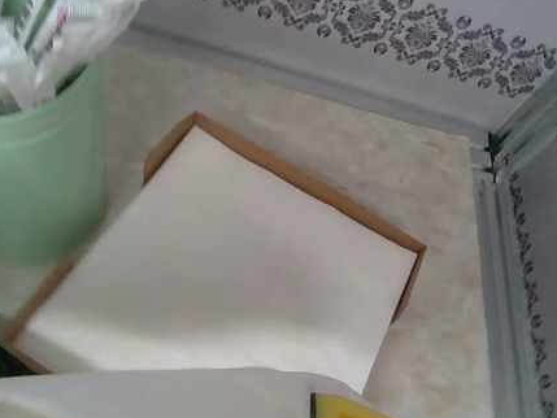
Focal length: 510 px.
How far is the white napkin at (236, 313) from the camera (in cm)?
33.9
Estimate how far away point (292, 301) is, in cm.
35.2
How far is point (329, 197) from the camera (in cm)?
39.6
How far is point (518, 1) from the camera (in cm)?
45.3
